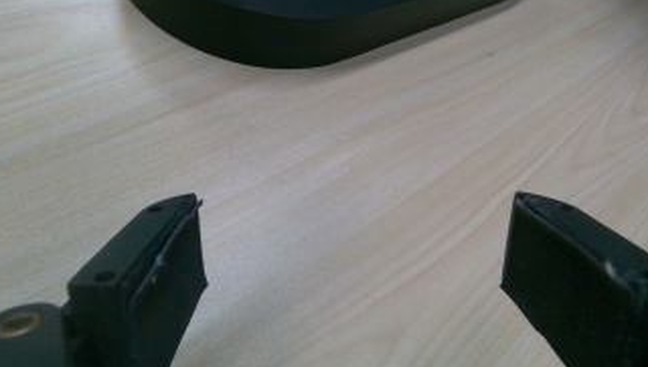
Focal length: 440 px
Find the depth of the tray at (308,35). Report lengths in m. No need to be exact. 0.19 m
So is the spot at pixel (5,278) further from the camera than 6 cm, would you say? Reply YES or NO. YES
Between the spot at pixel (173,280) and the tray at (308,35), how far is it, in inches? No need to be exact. 6 in
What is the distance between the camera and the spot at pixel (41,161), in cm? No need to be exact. 15 cm
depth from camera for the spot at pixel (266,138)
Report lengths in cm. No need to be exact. 18 cm
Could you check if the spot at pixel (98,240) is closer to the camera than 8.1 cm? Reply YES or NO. NO
